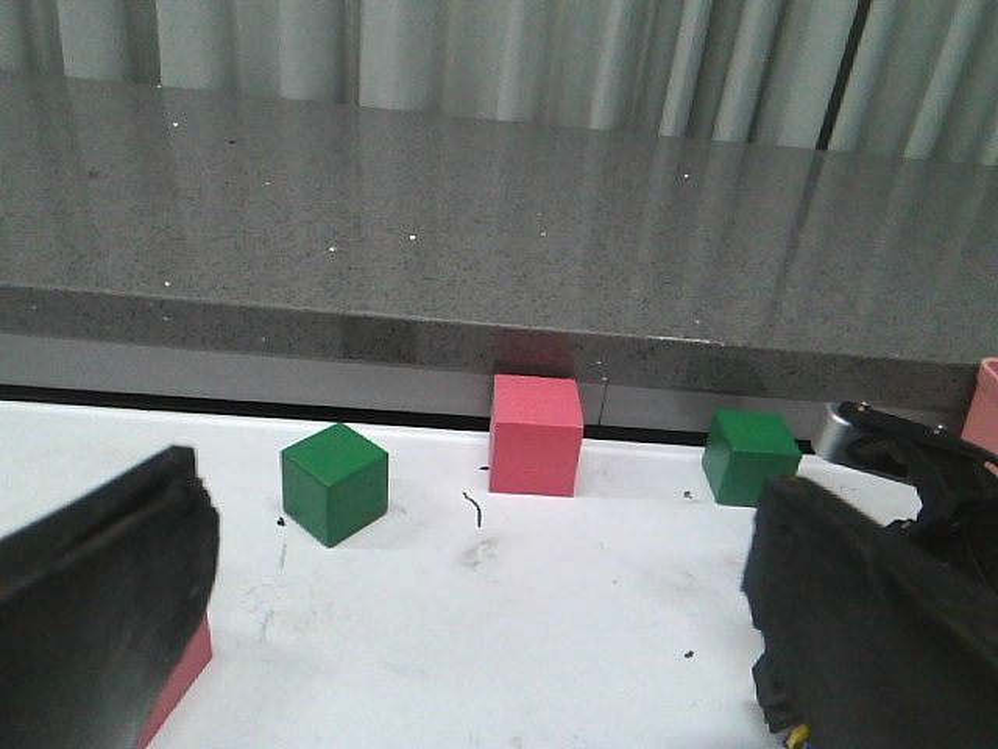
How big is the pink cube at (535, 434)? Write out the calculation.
Real size ≈ 7.9 cm
Opposite edges: (532, 492), (539, 379)
Size in the image = √((539 - 532)² + (492 - 379)²) = 113 px
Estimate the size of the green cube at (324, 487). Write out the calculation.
Real size ≈ 7.2 cm
Opposite edges: (287, 511), (384, 451)
Size in the image = √((384 - 287)² + (511 - 451)²) = 114 px
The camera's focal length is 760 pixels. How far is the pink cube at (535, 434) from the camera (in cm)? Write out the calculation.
Distance from the camera = focal length · real size / size in the image = 760 · 7.9 / 113 = 53.1 cm
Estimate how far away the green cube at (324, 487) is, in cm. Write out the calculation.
Distance from the camera = focal length · real size / size in the image = 760 · 7.2 / 114 = 48.0 cm
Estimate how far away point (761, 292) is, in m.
0.632
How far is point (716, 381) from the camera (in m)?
0.565
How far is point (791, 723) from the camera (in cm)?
36.2
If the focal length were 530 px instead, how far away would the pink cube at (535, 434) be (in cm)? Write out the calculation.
Distance from the camera = focal length · real size / size in the image = 530 · 7.9 / 113 = 37.1 cm
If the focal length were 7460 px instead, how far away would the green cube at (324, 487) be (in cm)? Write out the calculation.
Distance from the camera = focal length · real size / size in the image = 7460 · 7.2 / 114 = 471.2 cm
